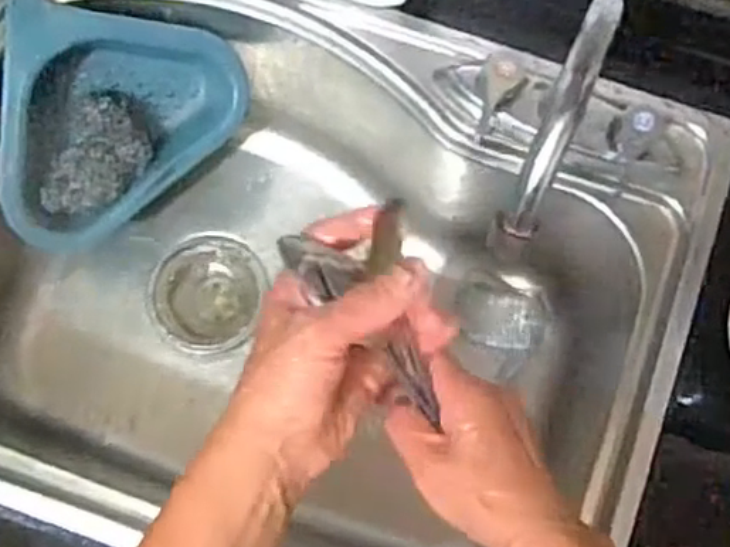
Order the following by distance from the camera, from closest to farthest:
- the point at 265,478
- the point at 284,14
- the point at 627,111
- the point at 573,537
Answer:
the point at 265,478
the point at 573,537
the point at 627,111
the point at 284,14

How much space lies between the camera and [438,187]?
2.524ft

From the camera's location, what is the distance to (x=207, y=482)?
15.55 inches

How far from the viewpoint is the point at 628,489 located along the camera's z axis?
24.34 inches

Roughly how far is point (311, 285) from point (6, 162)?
0.376 metres

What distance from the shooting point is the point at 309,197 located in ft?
2.809

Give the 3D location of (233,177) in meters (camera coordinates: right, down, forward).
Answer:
(-0.124, -0.089, 0.853)

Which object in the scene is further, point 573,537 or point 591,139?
point 591,139

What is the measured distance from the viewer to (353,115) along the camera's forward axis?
0.760 meters

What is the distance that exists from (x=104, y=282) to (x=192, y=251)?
8.5cm

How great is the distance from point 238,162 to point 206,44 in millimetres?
137

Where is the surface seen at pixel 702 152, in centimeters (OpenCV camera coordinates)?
(24.3, -8.7, 66.7)

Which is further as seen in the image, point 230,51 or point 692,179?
point 230,51

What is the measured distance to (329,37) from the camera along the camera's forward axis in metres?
0.706

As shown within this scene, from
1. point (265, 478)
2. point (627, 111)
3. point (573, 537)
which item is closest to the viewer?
point (265, 478)

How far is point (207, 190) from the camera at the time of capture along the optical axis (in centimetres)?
85.3

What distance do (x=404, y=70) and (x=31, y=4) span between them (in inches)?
11.28

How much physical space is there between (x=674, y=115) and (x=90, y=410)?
1.813 ft

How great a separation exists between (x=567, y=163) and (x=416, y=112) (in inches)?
4.72

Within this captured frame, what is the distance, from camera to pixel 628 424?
62.9 centimetres

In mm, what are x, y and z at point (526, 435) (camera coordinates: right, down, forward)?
(86, 87, 479)

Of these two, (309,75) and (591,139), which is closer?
(591,139)

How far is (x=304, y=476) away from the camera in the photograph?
42.2cm
